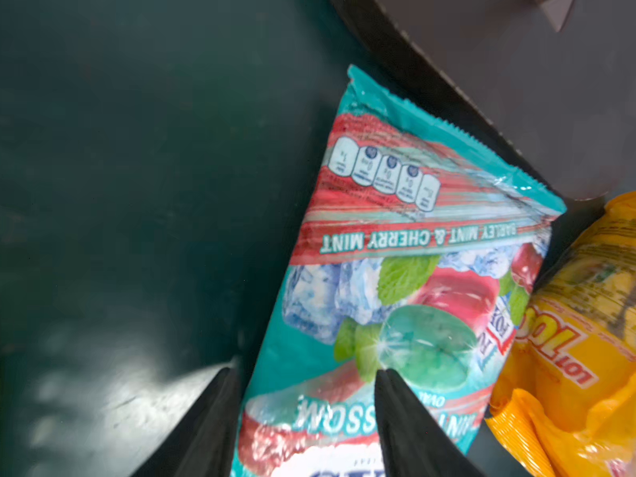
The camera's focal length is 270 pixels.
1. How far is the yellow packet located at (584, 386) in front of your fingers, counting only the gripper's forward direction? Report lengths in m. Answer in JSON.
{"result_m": 0.015}
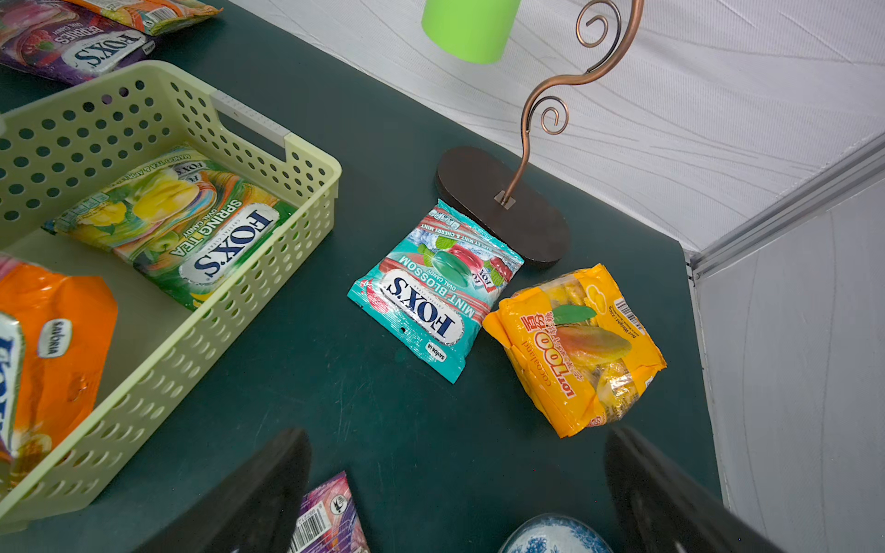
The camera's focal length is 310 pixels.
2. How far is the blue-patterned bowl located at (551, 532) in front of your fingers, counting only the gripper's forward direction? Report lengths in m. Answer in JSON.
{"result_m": 0.070}
